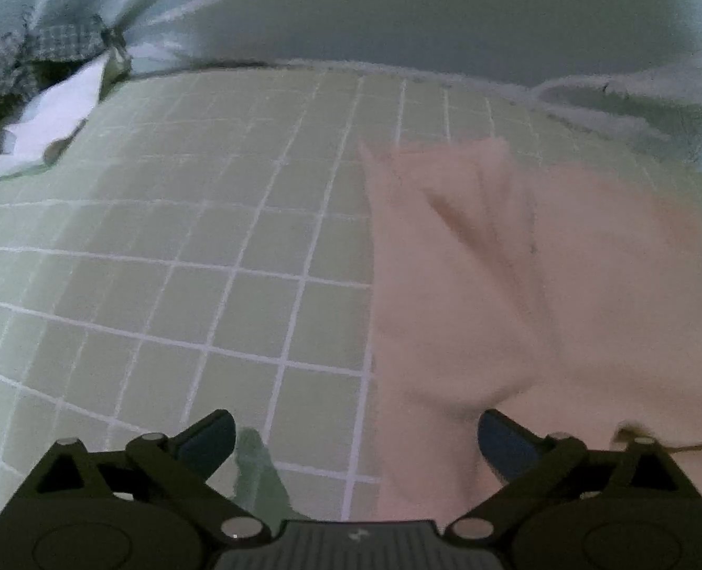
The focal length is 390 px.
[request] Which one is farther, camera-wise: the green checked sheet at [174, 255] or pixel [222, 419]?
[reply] Farther: the green checked sheet at [174, 255]
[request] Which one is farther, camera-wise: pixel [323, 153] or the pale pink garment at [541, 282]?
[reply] Farther: pixel [323, 153]
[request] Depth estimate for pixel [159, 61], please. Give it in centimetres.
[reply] That's 35 cm.
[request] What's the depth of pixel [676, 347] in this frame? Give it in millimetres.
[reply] It's 171 mm away.
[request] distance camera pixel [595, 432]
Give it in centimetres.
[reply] Roughly 14 cm from the viewpoint.
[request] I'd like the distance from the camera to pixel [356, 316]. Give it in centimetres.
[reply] It's roughly 19 cm from the lens.
